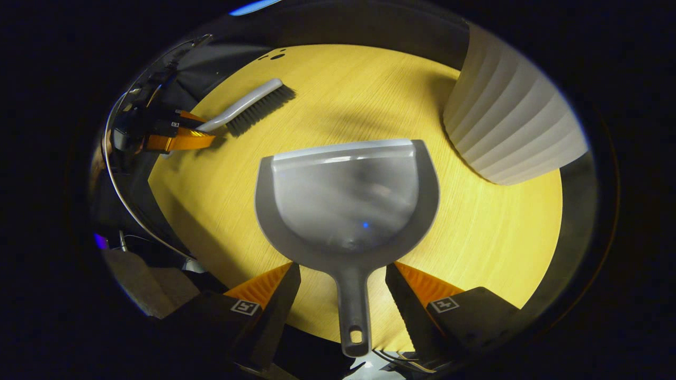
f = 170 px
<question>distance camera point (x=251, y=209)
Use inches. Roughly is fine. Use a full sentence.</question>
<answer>Point (x=251, y=209) sits 8in from the camera.</answer>
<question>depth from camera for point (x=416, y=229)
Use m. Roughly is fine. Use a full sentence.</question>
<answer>From the viewpoint of this photo, point (x=416, y=229) is 0.15m away.</answer>
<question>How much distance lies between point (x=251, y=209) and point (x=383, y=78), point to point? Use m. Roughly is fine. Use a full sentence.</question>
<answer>Point (x=383, y=78) lies at a distance from point (x=251, y=209) of about 0.34m.</answer>
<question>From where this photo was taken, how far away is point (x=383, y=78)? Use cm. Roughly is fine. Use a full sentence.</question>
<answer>In this image, the depth of point (x=383, y=78) is roughly 25cm.</answer>
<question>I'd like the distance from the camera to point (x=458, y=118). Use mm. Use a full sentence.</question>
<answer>From the viewpoint of this photo, point (x=458, y=118) is 157mm away.</answer>
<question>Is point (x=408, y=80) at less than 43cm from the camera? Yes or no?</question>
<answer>Yes</answer>
